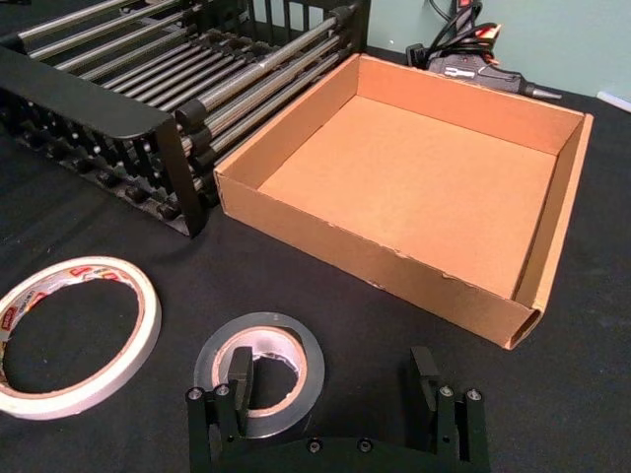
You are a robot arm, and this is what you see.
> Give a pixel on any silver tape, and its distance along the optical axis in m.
[297, 340], 0.20 m
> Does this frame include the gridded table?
No.
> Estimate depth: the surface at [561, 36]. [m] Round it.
Around 0.36 m.
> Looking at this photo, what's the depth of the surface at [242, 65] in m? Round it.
Around 0.41 m.
